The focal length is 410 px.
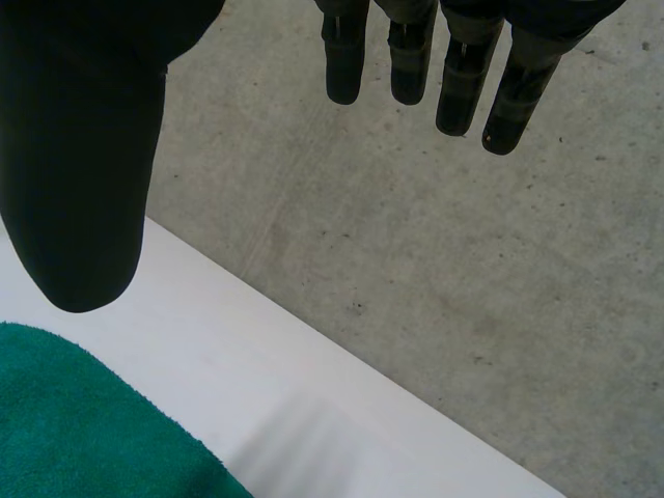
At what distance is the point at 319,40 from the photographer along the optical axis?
0.673 m

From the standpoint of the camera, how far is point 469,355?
0.635 meters

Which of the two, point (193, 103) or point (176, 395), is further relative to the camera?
point (193, 103)

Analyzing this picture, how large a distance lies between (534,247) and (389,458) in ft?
1.180

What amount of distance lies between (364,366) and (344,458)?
0.240m

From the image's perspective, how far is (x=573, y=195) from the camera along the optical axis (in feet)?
1.895

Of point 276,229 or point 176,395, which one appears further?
point 276,229

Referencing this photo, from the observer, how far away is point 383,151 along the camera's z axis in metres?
0.655

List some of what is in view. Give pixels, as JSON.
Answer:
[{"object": "towel", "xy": [84, 425]}]

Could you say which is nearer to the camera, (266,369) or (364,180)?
(266,369)

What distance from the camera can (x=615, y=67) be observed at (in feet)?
1.804

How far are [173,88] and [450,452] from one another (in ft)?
2.515

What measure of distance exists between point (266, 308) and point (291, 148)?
0.274 m

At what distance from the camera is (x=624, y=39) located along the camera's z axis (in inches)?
21.45

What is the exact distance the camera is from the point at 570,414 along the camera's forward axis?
0.597m

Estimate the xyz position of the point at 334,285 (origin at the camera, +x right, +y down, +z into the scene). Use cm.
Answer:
(1.1, 6.8, 69.4)

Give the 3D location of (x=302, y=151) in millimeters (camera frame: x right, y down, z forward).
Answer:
(-44, -159, 696)

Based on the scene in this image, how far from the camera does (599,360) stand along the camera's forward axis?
58.1 centimetres
